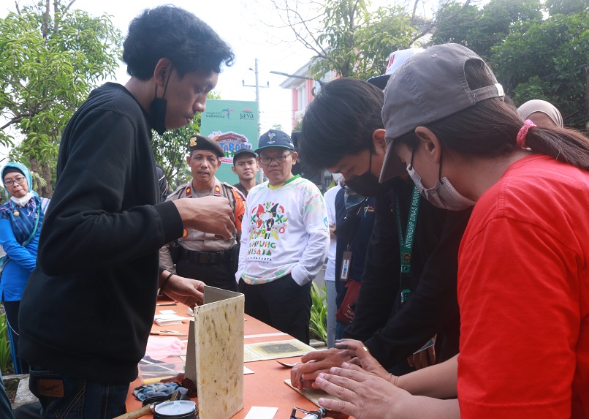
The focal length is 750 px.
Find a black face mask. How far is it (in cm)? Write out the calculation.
Position in the image: (159, 110)
Edges: (156, 131), (170, 69)
Apparent span = sqrt((170 - 156)**2 + (131 - 69)**2) = 64 px
True span ~ 11.8 cm
Depth = focal length * true span / apparent span = 750 * 11.8 / 64 = 138.3 cm
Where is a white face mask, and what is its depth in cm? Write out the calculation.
Position in the image: (441, 193)
Edges: (407, 172), (470, 206)
Apparent span = sqrt((470 - 407)**2 + (206 - 172)**2) = 72 px
True span ~ 11.3 cm
Depth = focal length * true span / apparent span = 750 * 11.3 / 72 = 117.7 cm
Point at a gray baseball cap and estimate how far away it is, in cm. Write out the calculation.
Position in the image: (428, 95)
Edges: (380, 180), (470, 51)
Apparent span = sqrt((470 - 380)**2 + (180 - 51)**2) = 157 px
True span ~ 23.6 cm
Depth = focal length * true span / apparent span = 750 * 23.6 / 157 = 112.7 cm
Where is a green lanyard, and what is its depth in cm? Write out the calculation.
Position in the image: (406, 242)
Edges: (403, 303), (413, 185)
Apparent span = sqrt((413 - 403)**2 + (303 - 185)**2) = 118 px
True span ~ 24.1 cm
Depth = focal length * true span / apparent span = 750 * 24.1 / 118 = 153.2 cm
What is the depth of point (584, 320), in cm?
91.3
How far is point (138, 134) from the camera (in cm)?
129.1
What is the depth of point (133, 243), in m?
1.210
